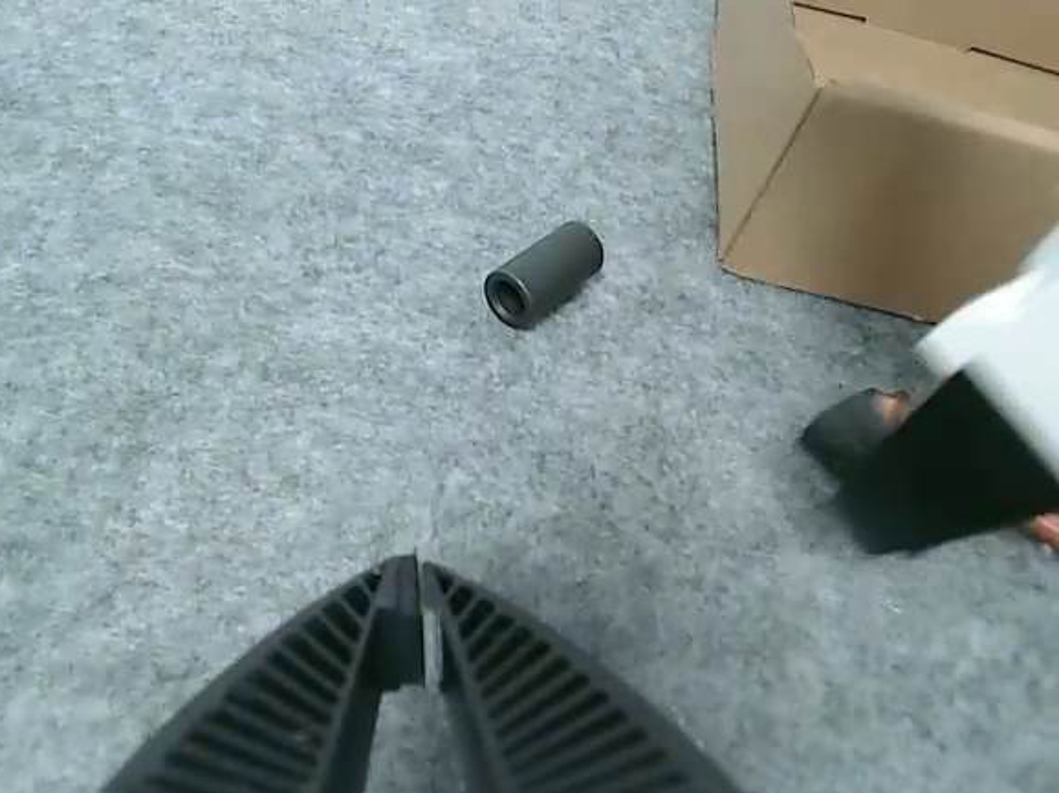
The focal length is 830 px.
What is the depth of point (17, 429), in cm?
16.1
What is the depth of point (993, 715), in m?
0.176
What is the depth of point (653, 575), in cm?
17.0
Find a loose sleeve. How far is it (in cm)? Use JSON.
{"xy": [545, 273], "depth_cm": 19.0}
